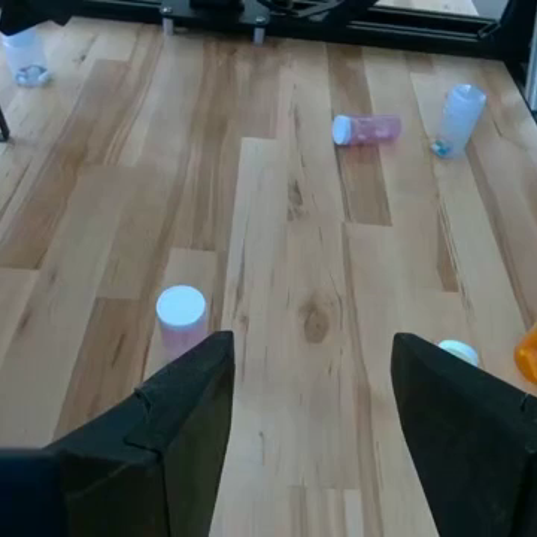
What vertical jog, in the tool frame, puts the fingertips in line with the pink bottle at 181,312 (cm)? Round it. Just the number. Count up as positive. -5
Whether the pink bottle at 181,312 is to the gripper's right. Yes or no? no
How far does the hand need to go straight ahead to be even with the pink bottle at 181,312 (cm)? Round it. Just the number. 14
